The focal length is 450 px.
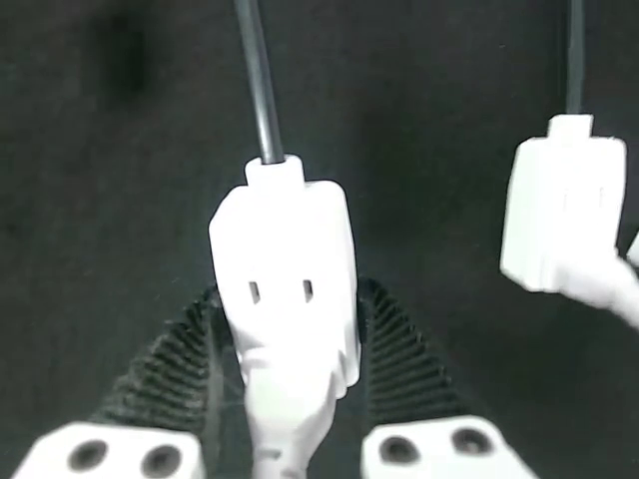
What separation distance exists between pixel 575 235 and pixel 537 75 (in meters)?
0.055

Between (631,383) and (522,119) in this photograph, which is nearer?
(522,119)

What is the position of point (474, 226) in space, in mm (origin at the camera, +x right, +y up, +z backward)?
(60, 3, -168)

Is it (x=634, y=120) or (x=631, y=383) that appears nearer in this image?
(x=634, y=120)

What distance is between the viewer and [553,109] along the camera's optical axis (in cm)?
15.7

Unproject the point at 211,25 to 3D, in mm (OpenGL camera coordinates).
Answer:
(-33, 67, -146)

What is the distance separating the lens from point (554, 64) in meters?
0.153

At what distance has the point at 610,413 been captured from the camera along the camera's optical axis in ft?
0.639

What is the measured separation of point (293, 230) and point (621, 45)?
0.134 meters

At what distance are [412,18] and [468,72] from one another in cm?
2.6

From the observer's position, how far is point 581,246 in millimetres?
146

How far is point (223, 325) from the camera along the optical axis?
112 mm

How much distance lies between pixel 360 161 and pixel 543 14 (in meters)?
0.075

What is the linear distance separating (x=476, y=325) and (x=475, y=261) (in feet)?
0.089

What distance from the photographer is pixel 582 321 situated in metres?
0.181

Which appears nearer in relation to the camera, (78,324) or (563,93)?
(563,93)

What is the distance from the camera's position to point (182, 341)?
0.336 feet

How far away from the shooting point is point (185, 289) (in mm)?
172

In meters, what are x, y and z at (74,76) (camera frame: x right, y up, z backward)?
(-0.078, 0.051, -0.149)

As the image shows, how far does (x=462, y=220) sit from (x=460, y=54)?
0.188 feet

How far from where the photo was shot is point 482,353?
0.604ft
